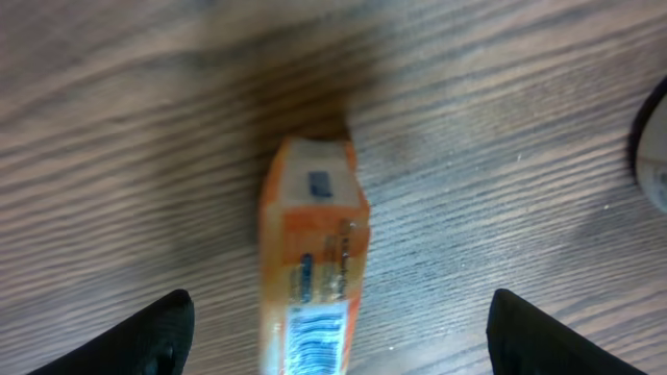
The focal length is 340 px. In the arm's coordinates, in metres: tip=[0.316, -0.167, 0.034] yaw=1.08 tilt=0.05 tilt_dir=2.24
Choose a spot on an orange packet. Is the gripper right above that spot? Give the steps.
Orange packet: at (314, 204)
Going straight down, the gripper lands at: (331, 307)
Offset right in the picture ≈ -0.004 m
Offset up in the picture ≈ 0.035 m
Picture right, in the arm's axes = (cos(yaw), sin(yaw)) = (cos(1.08), sin(1.08)) = (0.471, 0.882)
Picture up, in the arm's axes = (-sin(yaw), cos(yaw)) = (-0.882, 0.471)
Move = offset right * picture right + offset up * picture up = -0.004 * (0.471, 0.882) + 0.035 * (-0.882, 0.471) = (-0.033, 0.013) m
Target = tip + move = (0.316, -0.167) + (-0.033, 0.013) = (0.283, -0.154) m
Distance to move = sqrt((-0.033)^2 + 0.013^2) = 0.035 m
Lined up (within 0.02 m)? 0.035 >= 0.02, so no
